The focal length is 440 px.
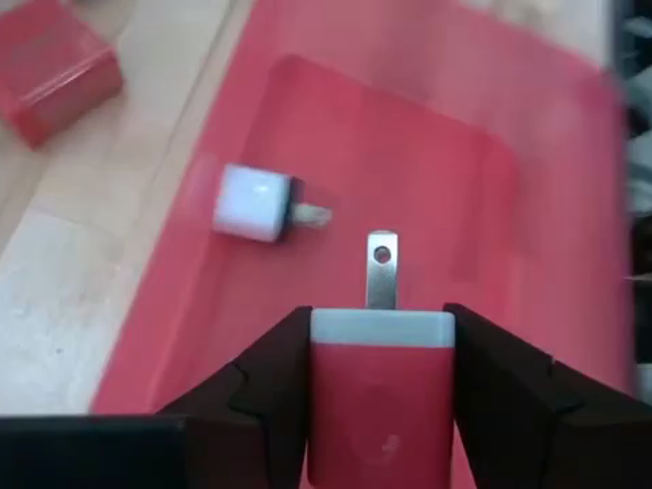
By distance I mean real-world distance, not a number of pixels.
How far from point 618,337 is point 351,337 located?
0.149 m

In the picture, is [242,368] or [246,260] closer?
[242,368]

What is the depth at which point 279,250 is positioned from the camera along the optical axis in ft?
0.722

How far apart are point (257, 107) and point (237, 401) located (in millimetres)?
207

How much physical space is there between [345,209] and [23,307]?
0.152 metres

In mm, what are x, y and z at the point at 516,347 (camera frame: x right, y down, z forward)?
(35, 19, 79)

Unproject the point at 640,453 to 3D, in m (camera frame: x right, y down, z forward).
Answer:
(0.032, 0.021, 0.043)

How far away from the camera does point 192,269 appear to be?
0.206 m

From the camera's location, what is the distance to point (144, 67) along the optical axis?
0.767ft

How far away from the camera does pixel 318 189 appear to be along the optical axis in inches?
9.31

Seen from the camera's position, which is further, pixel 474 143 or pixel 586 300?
pixel 474 143

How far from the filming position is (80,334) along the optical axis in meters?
0.187

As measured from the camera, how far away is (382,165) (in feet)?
0.827

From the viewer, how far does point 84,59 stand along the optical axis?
0.645 feet

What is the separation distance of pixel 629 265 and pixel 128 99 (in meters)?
0.290

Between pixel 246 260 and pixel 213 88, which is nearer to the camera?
pixel 246 260

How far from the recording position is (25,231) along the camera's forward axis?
19.4 cm

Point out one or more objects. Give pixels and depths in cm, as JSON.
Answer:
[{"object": "red plug", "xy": [382, 394], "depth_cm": 8.3}, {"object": "white plug", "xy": [254, 204], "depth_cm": 19.4}, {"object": "red tray", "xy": [516, 204], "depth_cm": 26.9}]
